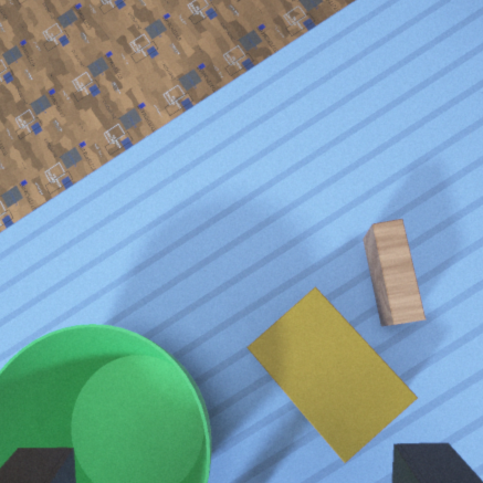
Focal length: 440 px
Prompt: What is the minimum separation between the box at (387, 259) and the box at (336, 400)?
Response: 0.7 inches

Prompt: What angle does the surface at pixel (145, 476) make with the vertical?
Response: 90°

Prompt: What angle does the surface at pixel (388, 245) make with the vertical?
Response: 90°

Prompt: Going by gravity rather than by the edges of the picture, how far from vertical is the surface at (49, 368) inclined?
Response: 13°

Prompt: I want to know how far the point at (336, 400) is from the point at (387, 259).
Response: 3.8 inches

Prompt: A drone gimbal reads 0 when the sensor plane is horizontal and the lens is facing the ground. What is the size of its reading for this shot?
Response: 15°

